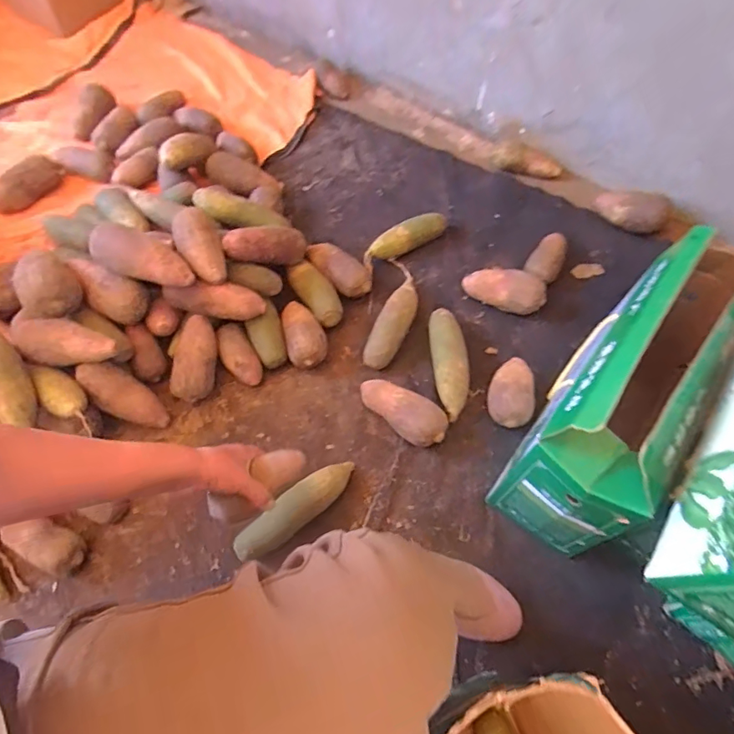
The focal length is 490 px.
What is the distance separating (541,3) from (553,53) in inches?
3.38

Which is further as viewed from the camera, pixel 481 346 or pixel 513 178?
pixel 513 178

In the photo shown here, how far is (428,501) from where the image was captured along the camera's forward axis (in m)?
0.771

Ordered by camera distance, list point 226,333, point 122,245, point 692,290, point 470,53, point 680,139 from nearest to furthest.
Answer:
1. point 692,290
2. point 122,245
3. point 226,333
4. point 680,139
5. point 470,53

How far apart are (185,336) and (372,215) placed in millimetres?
494

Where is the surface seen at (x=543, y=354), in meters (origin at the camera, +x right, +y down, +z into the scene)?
(0.319, -0.023, 0.899)

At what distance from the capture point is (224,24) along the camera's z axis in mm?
1251

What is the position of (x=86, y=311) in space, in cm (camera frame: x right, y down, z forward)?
(-43.6, -8.5, 75.7)

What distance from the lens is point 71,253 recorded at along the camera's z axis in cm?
87.9

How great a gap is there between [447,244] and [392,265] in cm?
14.1

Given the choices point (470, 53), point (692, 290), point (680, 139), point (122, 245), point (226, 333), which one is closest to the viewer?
point (692, 290)

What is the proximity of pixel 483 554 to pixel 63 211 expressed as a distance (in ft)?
3.331

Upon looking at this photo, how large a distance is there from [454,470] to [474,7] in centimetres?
97.5

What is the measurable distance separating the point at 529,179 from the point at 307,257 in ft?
1.794

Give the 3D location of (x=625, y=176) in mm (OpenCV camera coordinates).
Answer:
(549, -404, 1051)

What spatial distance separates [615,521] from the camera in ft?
1.901

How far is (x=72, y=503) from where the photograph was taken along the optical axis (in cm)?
43.7

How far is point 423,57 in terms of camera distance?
115.4 centimetres

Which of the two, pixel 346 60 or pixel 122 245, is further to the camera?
pixel 346 60

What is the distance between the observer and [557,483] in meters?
0.566

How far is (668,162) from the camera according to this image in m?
0.984

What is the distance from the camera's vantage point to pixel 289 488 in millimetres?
730
